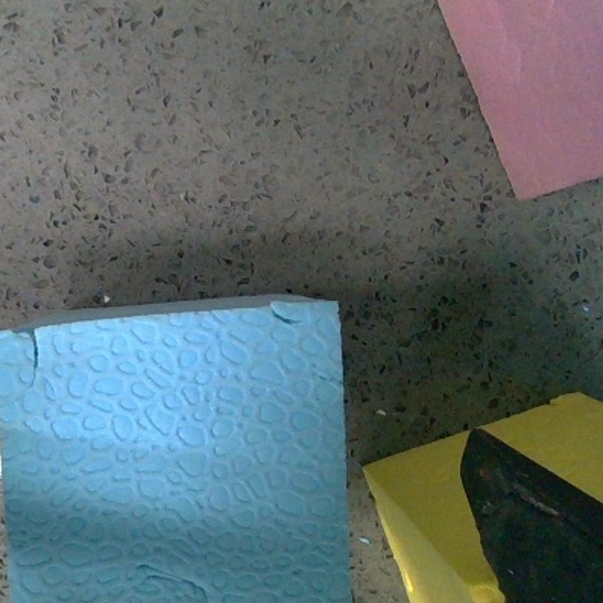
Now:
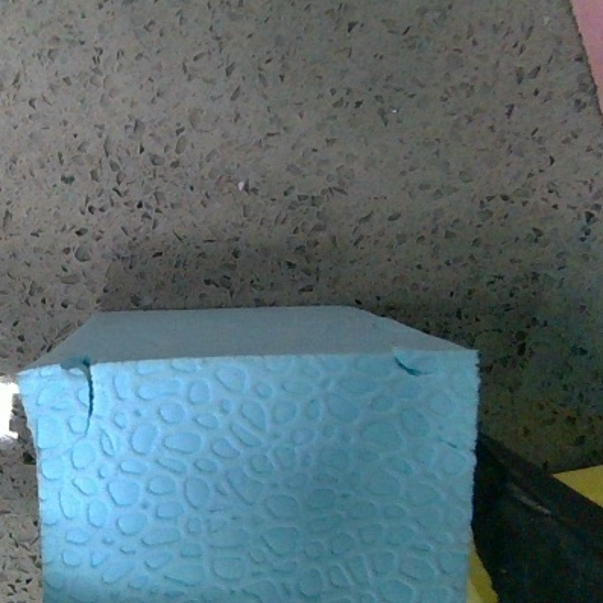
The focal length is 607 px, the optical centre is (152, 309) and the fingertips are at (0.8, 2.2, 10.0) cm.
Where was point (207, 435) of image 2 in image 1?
[128, 379]
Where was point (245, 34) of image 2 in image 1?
[177, 70]
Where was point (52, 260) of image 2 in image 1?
[24, 268]
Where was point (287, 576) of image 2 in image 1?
[200, 493]
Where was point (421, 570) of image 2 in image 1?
[308, 483]
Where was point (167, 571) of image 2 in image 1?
[103, 493]
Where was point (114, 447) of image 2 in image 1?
[55, 392]
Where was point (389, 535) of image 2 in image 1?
[280, 455]
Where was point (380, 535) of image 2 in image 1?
[272, 455]
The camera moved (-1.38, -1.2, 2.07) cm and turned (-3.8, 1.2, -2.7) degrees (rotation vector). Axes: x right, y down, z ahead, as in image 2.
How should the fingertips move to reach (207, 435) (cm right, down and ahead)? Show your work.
Match in image 1: (128, 379)
Lens distortion: small
With the camera's turn undone = (128, 379) rotated by (3.8, -1.2, 2.7) degrees = (113, 337)
Parallax in y = 337 - 435 = -98 px
Pixels from centre = 337 - 309 = 28 px
Depth = (focal length · move down - pixels from centre · move ahead) / parallax = (607 · (-1.2) - 28 · 2.07) / (-98) = (-728.4 - 57.96) / (-98) = -786.36 / (-98) = 8.0 cm
Right of the camera = (x - centre x) · depth / focal length = (207 - 152) · 8.0 / 607 = 0.7 cm
Down from the camera = (y - centre y) · depth / focal length = (435 - 309) · 8.0 / 607 = 1.7 cm
Offset = (right, down, depth) - fingertips = (0.7, 1.7, 8.0) - (0.8, 2.2, 10.0) = (-0.1, -0.5, -2.0) cm
Between the fingers? maybe
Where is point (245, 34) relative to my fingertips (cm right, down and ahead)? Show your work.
Match in image 1: (177, 70)
Lens distortion: small
With the camera's turn undone = (177, 70) rotated by (3.8, -1.2, 2.7) degrees = (177, 24)
Parallax in x = 177 - 245 = -68 px
Pixels from centre = 177 - 152 = 25 px
Depth = (focal length · move right - pixels from centre · move ahead) / parallax = (607 · (-1.38) - 25 · 2.07) / (-68) = (-837.66 - 51.75) / (-68) = -889.41 / (-68) = 13.1 cm
Right of the camera = (x - centre x) · depth / focal length = (245 - 152) · 13.1 / 607 = 2.0 cm
Down from the camera = (y - centre y) · depth / focal length = (34 - 309) · 13.1 / 607 = -5.9 cm
Offset = (right, down, depth) - fingertips = (2.0, -5.9, 13.1) - (0.8, 2.2, 10.0) = (1.2, -8.1, 3.1) cm
Between the fingers? no
